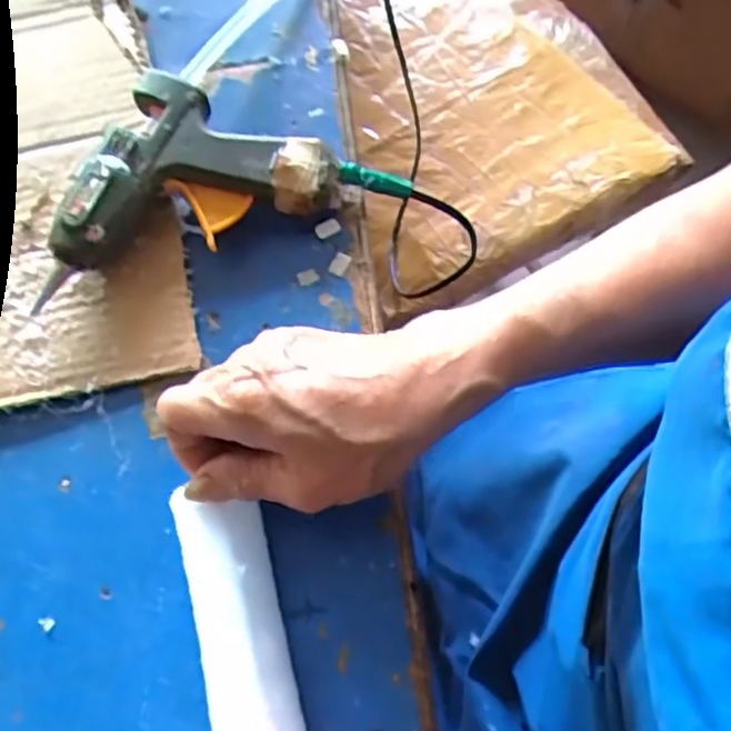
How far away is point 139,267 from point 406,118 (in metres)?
0.370

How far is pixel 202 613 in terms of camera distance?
278 millimetres

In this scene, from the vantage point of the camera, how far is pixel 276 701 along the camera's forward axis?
0.863 ft

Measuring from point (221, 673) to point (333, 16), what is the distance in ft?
1.173

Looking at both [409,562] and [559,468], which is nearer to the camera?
[409,562]

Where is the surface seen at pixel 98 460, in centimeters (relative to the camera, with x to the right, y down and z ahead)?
(-12.3, 4.4, 32.4)

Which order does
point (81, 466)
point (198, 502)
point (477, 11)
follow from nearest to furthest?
point (198, 502) < point (81, 466) < point (477, 11)

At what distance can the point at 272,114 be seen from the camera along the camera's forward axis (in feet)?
1.282

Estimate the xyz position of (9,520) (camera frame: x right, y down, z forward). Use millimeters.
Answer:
(-161, 70, 318)

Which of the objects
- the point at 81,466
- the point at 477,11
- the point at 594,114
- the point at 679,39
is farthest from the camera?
the point at 679,39

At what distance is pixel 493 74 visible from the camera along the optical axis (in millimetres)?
639

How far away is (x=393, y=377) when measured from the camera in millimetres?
257

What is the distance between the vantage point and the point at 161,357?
33.3 cm

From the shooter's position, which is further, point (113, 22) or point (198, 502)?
point (113, 22)

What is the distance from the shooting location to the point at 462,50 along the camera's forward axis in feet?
2.179

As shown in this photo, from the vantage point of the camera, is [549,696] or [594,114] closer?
[549,696]

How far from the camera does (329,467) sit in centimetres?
25.3

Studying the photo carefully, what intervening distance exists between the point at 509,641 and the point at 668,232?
218mm

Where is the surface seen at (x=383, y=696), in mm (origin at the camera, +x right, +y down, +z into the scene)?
(7, 130, 277)

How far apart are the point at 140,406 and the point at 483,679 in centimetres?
22.0

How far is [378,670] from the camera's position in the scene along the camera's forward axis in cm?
28.1

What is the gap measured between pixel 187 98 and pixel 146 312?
11.0 centimetres

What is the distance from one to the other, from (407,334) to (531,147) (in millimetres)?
401
